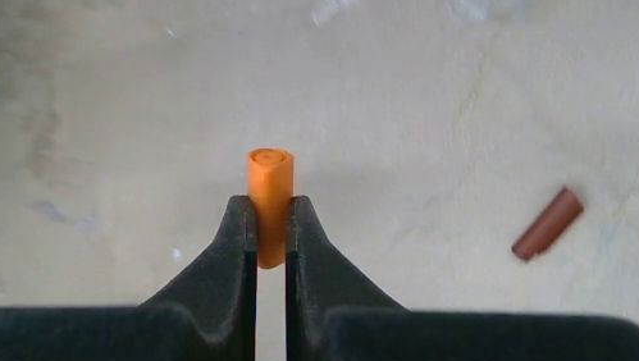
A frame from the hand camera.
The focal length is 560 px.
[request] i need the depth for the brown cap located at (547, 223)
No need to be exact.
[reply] 0.28 m
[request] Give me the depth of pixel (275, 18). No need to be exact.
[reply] 0.33 m
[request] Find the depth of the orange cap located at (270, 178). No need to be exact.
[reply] 0.13 m
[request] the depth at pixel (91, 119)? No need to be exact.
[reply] 0.40 m
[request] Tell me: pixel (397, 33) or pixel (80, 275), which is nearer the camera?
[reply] pixel (397, 33)
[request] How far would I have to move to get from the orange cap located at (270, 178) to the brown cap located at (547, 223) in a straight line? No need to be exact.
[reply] 0.19 m
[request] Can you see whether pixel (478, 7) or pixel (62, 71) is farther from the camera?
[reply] pixel (62, 71)
